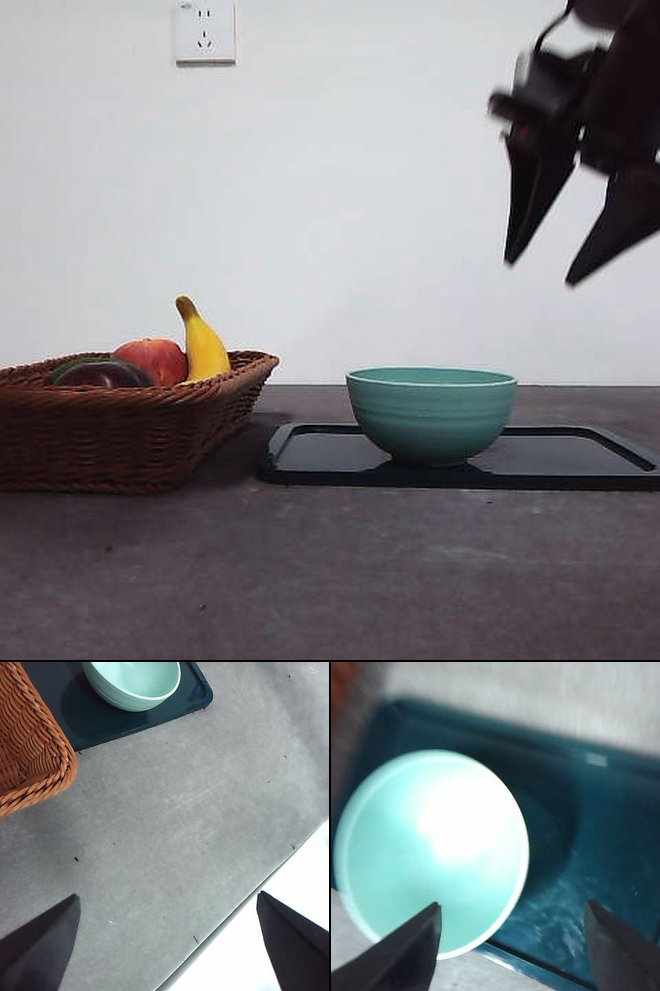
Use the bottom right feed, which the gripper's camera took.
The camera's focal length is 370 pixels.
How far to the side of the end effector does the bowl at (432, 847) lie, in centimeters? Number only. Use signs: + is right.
-5.9
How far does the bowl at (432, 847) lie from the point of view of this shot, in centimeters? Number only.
27.1
